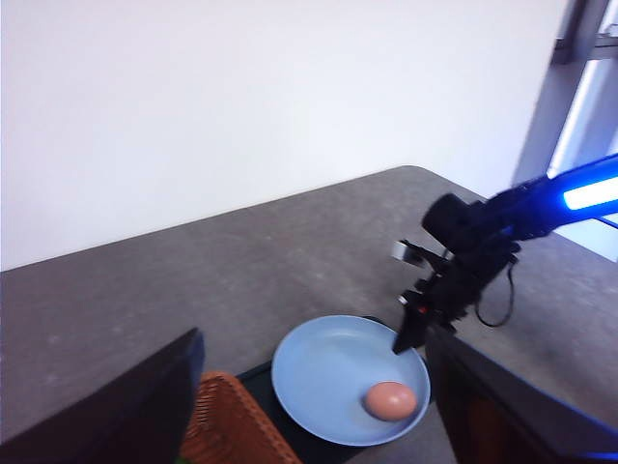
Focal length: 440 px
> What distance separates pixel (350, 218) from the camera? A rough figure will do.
about 968 mm
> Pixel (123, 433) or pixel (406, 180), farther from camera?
pixel (406, 180)
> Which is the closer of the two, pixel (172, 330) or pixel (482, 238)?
pixel (482, 238)
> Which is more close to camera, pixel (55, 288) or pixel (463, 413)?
pixel (463, 413)
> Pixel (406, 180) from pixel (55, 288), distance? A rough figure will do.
about 832 mm
